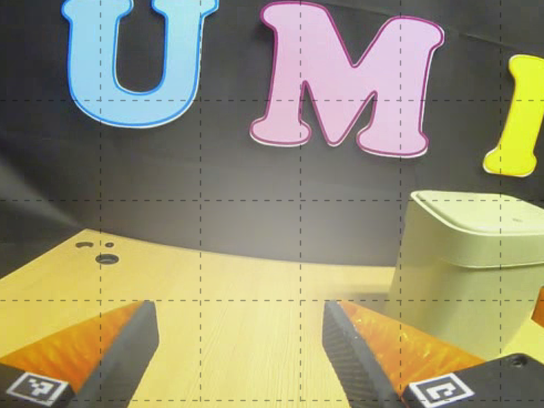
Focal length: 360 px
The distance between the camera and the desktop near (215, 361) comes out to 49 cm.
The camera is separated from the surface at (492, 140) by 62 cm.
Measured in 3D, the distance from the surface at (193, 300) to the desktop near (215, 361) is 18 cm.
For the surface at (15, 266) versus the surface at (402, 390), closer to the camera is the surface at (402, 390).
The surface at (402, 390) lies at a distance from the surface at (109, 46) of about 73 cm.
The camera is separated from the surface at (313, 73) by 61 cm.
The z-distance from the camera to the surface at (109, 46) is 58 cm.
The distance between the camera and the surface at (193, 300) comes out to 66 cm.
